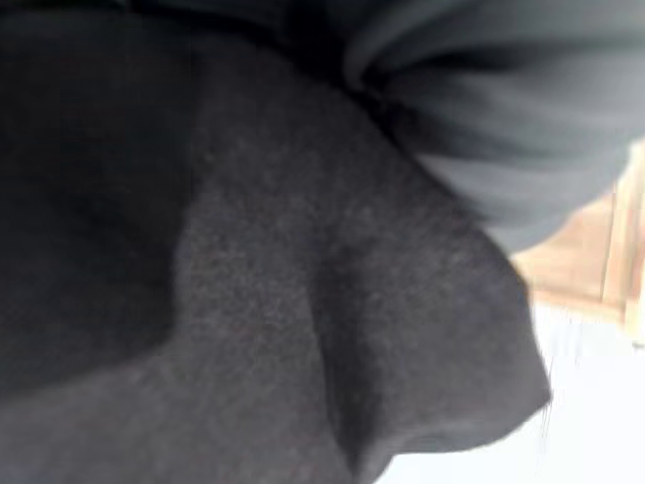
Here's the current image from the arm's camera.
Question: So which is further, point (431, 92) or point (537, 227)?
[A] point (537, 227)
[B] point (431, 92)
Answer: [A] point (537, 227)

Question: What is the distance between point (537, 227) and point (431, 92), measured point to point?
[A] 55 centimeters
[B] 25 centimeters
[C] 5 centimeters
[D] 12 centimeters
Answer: [C] 5 centimeters

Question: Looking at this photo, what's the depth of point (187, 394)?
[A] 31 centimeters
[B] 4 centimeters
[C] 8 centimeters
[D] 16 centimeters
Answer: [C] 8 centimeters

